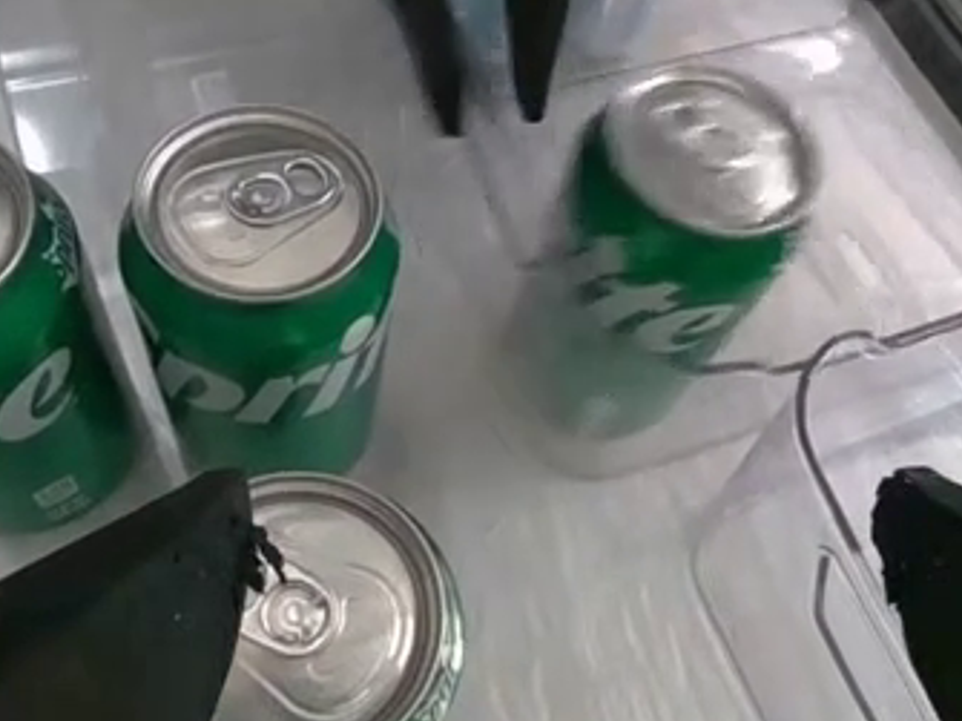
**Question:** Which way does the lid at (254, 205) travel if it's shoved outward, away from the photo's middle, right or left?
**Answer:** Left

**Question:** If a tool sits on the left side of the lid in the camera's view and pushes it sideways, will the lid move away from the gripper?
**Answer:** No

